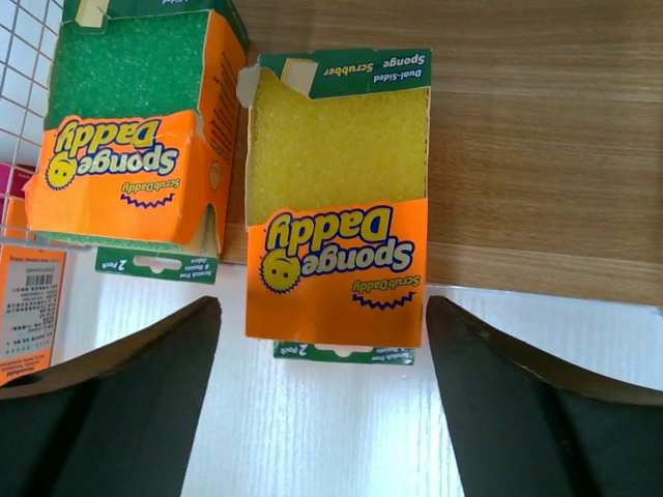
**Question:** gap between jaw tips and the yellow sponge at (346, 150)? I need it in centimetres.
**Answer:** approx 6.0 centimetres

